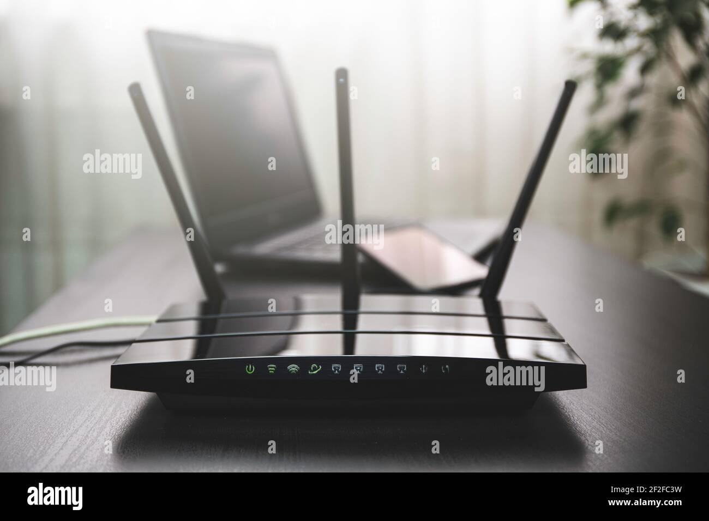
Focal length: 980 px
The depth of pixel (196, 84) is 90.9 centimeters.
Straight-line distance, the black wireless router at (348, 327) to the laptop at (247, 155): 44.3 centimeters.
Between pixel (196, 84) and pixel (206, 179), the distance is 9.3 centimeters.
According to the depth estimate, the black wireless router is 57.5 centimeters from the camera.
